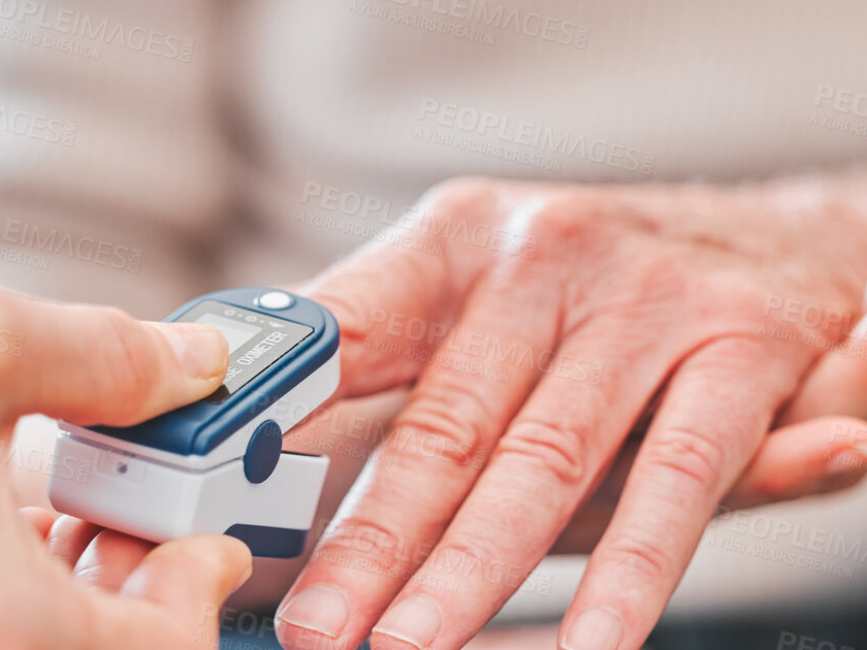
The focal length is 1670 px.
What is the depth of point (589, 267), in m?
0.346
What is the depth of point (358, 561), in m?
0.283
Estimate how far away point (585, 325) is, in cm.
33.4
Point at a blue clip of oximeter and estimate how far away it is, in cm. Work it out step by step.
Position in the image: (217, 437)
Edges: (106, 526), (339, 326)
Apparent span = sqrt((339 - 106)^2 + (526 - 326)^2) = 307 px
Actual span ≈ 4.7 cm
Depth = focal length * actual span / apparent span = 1670 * 4.7 / 307 = 25.6 cm
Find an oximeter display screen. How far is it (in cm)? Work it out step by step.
Position in the image: (247, 340)
Edges: (180, 319), (293, 348)
Apparent span = sqrt((293 - 180)^2 + (348 - 319)^2) = 117 px
Actual span ≈ 2.0 cm
Depth = focal length * actual span / apparent span = 1670 * 2.0 / 117 = 28.5 cm
